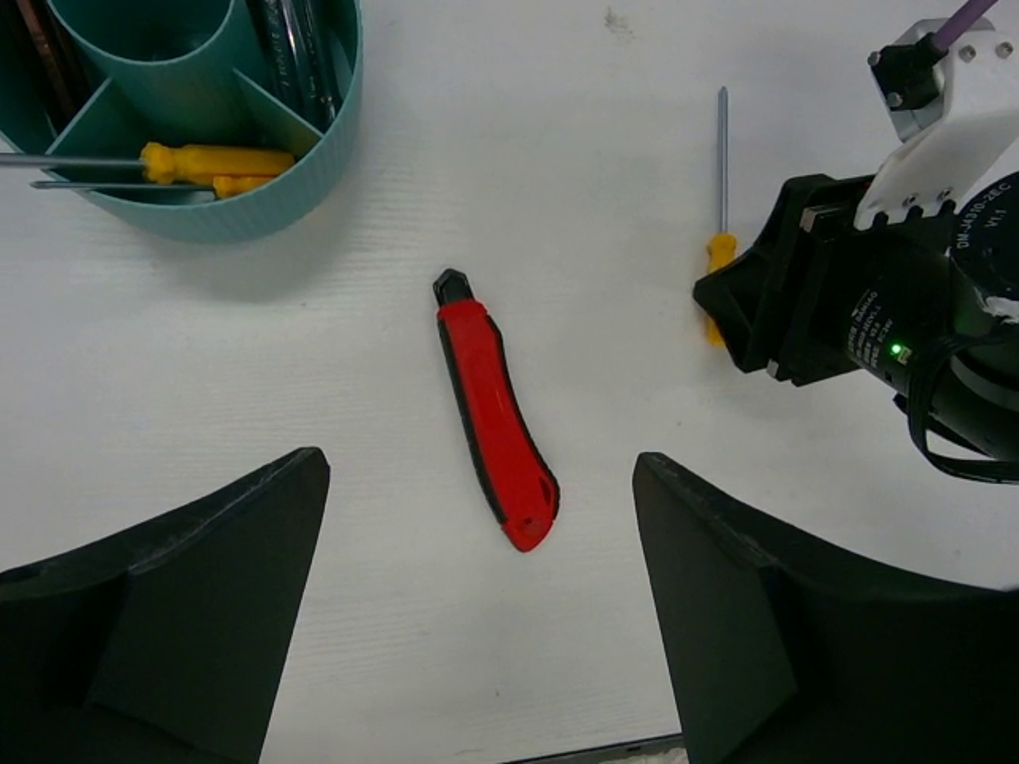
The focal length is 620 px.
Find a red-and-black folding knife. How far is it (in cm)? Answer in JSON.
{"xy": [495, 411], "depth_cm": 33.7}
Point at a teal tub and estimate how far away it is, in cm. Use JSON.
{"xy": [239, 199], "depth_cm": 24.0}
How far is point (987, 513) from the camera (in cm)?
43.1
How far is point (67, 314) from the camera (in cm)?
30.9
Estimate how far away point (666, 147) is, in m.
0.377
